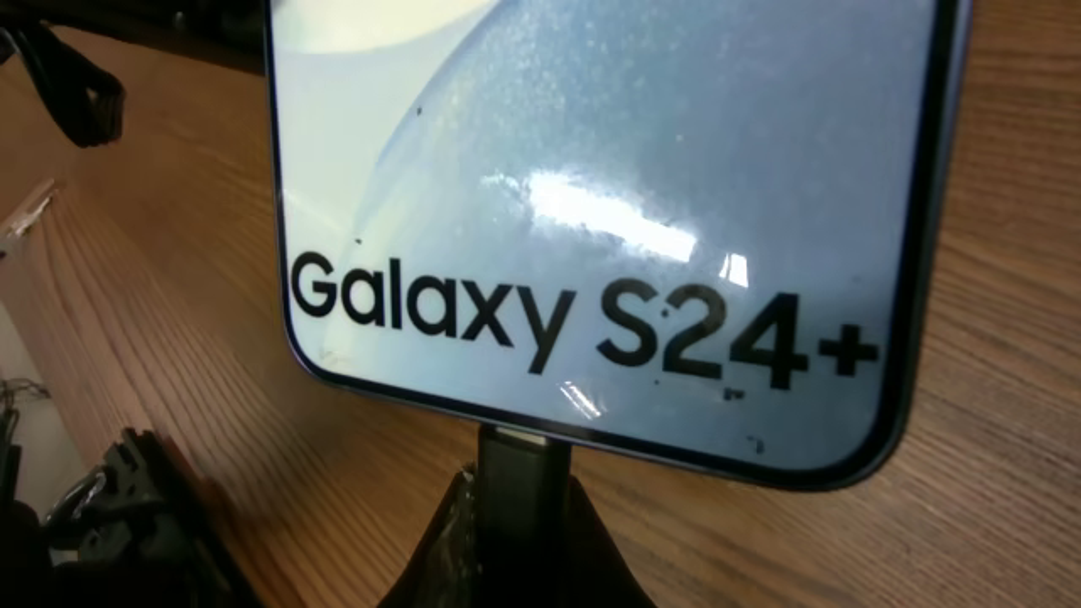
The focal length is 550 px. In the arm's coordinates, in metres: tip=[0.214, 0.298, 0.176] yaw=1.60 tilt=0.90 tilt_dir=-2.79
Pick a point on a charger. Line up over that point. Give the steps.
Charger: at (512, 456)
Going straight down, the gripper lands at: (682, 526)
Error right in the picture ≈ 0.009 m (measured in the arm's xy plane; from this camera angle, the point appears left of the landing spot)
Error up in the picture ≈ 0.004 m
Picture right, in the arm's axes = (cos(yaw), sin(yaw)) = (cos(1.60), sin(1.60)) = (-0.029, 1.000)
Picture up, in the arm's axes = (-sin(yaw), cos(yaw)) = (-1.000, -0.029)
Move = error right * picture right + error up * picture up = 0.009 * (-0.029, 1.000) + 0.004 * (-1.000, -0.029) = (-0.004, 0.009) m
Target = tip + move = (0.214, 0.298) + (-0.004, 0.009) = (0.210, 0.307) m
Length of the move = sqrt((-0.004)^2 + 0.009^2) = 0.010 m
Lined up before the move (within 0.02 m)? 0.010 < 0.02, so yes
